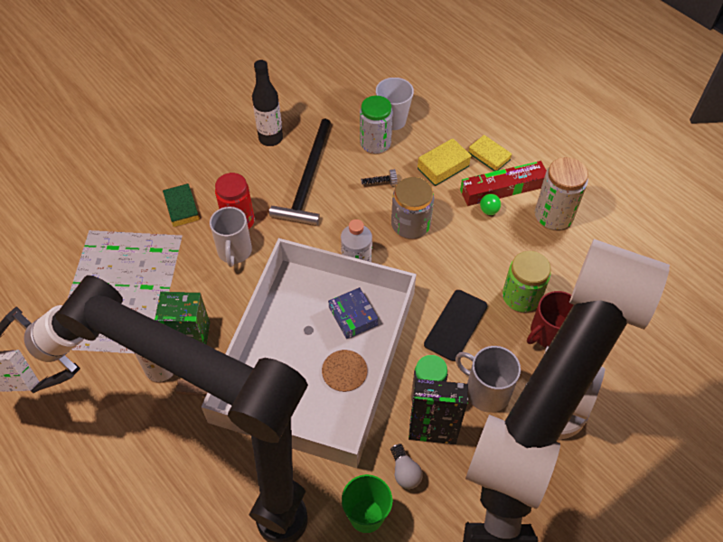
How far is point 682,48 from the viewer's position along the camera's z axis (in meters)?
2.09

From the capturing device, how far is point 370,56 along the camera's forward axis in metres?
2.07

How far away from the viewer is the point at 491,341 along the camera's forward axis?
1.61m

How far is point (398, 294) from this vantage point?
5.466 feet

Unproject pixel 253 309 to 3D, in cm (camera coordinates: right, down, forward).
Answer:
(-21.8, 7.8, 159.1)

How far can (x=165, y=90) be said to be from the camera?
6.563 feet

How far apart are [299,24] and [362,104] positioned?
0.48 meters

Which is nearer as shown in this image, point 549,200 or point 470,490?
point 470,490

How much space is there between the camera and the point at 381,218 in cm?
178.0

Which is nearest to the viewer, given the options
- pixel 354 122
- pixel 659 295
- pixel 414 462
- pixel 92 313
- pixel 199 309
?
pixel 659 295

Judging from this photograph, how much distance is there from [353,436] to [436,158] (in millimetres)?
690

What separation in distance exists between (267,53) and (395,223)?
66.7 centimetres

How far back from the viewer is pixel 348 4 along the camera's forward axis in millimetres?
2185

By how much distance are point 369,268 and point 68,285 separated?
644 millimetres

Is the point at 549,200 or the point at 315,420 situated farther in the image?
the point at 549,200

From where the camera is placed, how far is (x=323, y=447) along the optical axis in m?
1.42

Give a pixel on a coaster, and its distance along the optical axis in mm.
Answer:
[344,370], 1563 mm

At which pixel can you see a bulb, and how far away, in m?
[406, 468], 1.411 m

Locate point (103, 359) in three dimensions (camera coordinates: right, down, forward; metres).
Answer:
(-0.519, 0.177, 1.585)
